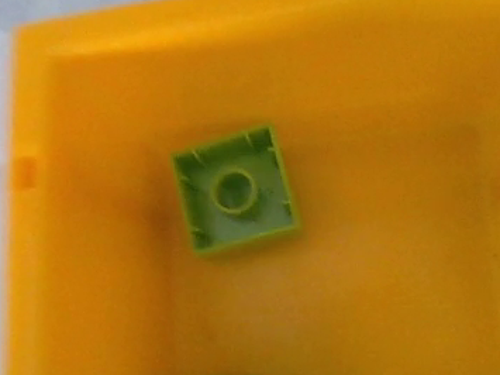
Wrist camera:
Splitting the image down the middle and listing items per half, on which half's list, right or left, does the orange-yellow bin at [458, 97] appear?
Answer: Right.
Would the part of the orange-yellow bin at [458, 97] survive a crop that discards the right half of the image?
Answer: No.
